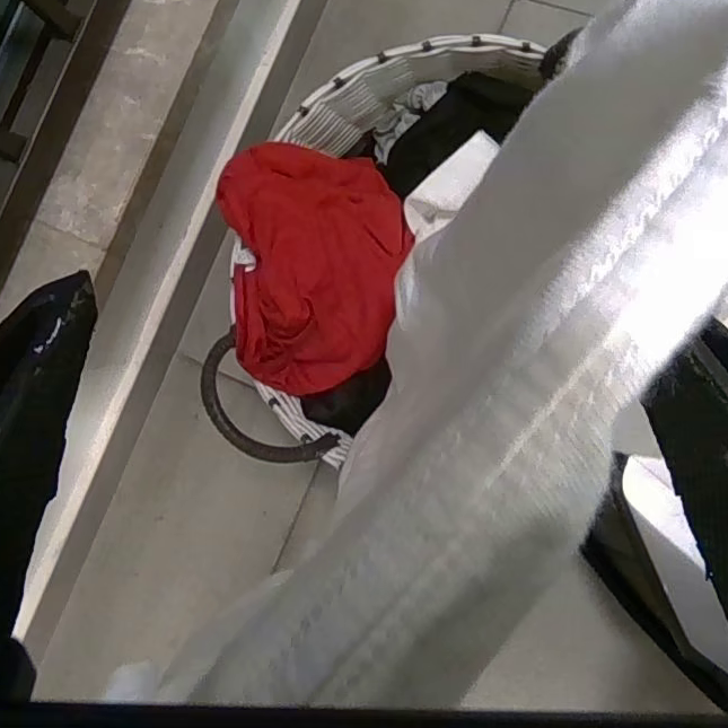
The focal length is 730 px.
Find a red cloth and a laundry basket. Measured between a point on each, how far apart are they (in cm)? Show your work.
Red cloth: pixel (309, 204), depth ≈ 57.8 cm
Laundry basket: pixel (349, 103), depth ≈ 65.1 cm
Gap across the image ≈ 11.0 cm
Depth gap = 65.1 - 57.8 = 7.3 cm
Total distance = √(gap across the image² + depth gap²) = √(11.0² + 7.3²) = 13.2 cm
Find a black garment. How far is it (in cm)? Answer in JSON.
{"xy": [339, 408], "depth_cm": 62.5}
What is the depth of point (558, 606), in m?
0.842
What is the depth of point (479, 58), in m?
0.608
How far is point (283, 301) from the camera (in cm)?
59.1
